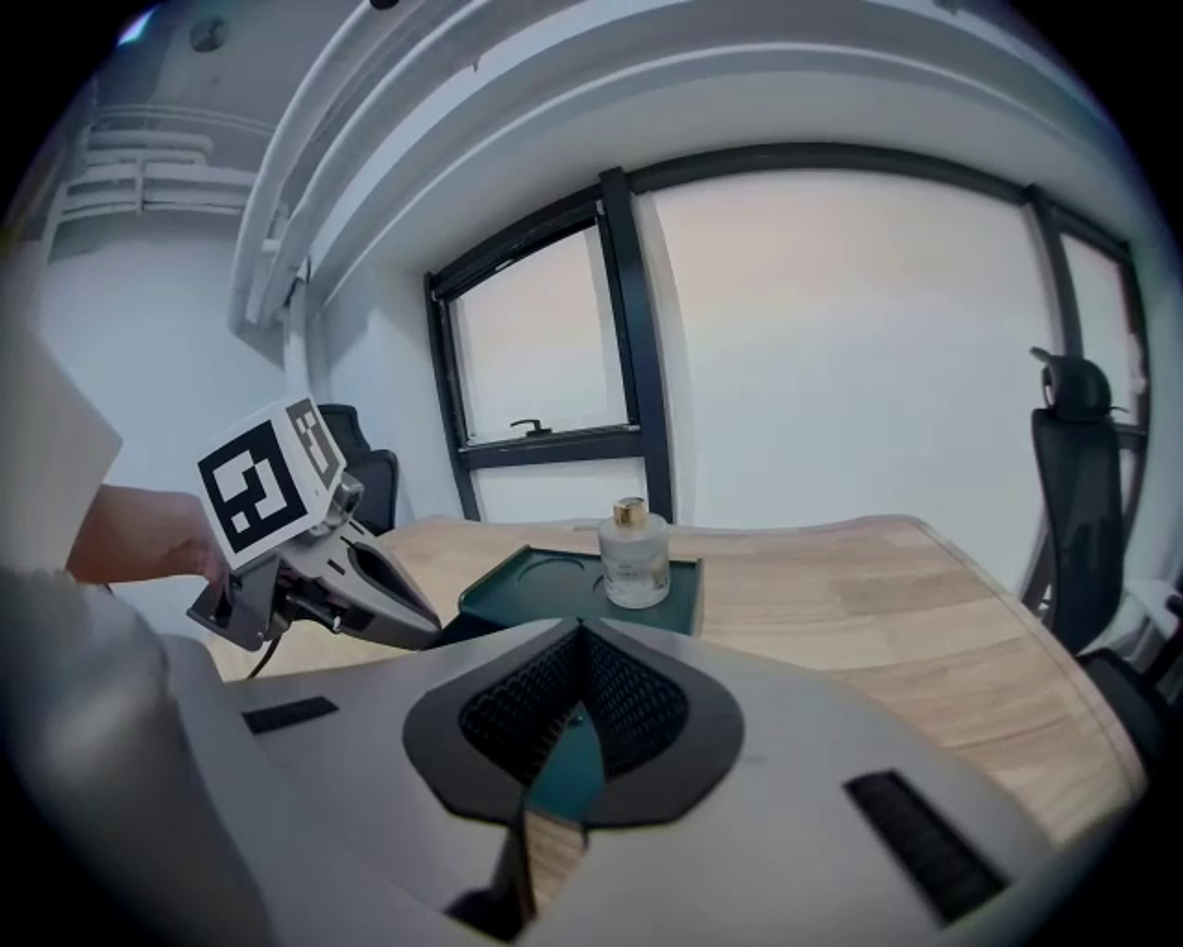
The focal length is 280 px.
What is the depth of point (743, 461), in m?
0.778
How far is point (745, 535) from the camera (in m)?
0.466
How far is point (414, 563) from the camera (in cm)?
54.0
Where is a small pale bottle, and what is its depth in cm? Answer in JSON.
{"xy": [634, 544], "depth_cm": 23.2}
